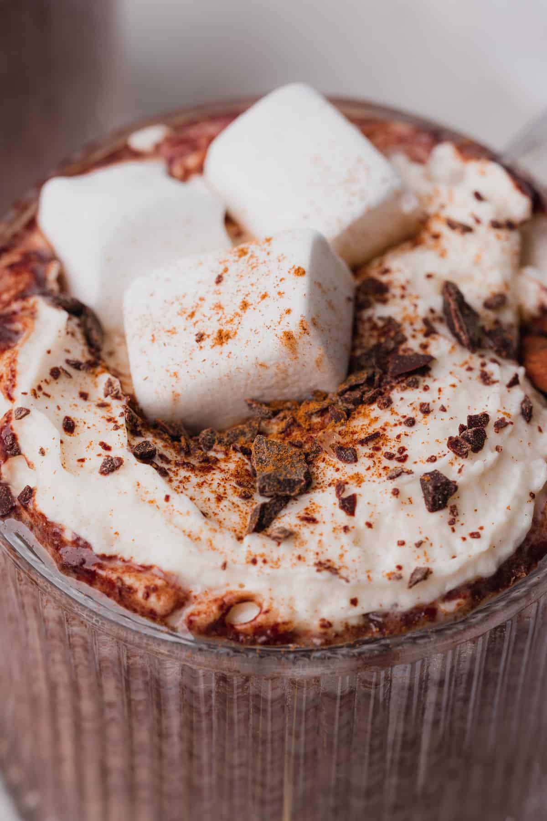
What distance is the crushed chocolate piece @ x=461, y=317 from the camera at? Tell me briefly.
Depth: 20 cm.
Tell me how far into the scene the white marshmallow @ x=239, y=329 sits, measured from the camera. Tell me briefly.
Approximately 19 cm.
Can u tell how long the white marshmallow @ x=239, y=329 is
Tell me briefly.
Roughly 3 cm at its longest.
